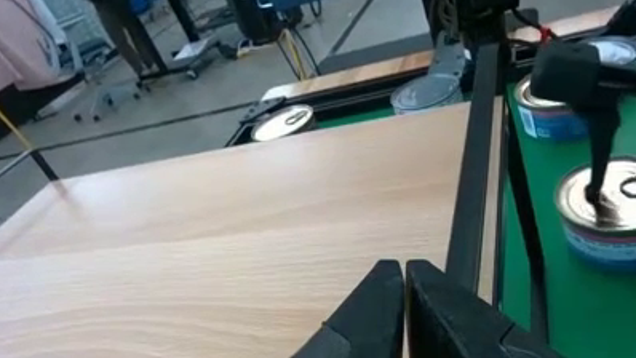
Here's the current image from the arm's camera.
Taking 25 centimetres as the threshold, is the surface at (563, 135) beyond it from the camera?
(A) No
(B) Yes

B

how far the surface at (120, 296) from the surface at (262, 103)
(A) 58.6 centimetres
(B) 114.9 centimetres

A

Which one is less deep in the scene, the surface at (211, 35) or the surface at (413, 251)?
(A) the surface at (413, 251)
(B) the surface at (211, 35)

A

